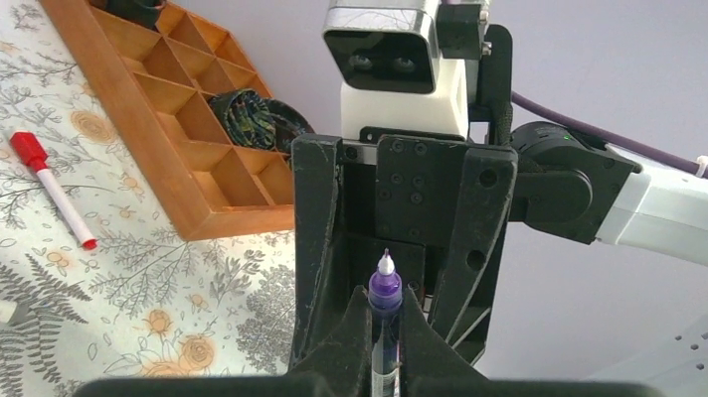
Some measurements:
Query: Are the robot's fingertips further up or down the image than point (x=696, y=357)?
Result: up
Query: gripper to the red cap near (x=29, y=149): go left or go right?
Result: left
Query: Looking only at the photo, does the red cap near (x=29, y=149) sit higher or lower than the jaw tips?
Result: higher
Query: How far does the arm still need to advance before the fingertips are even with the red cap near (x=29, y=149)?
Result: approx. 7.1 in
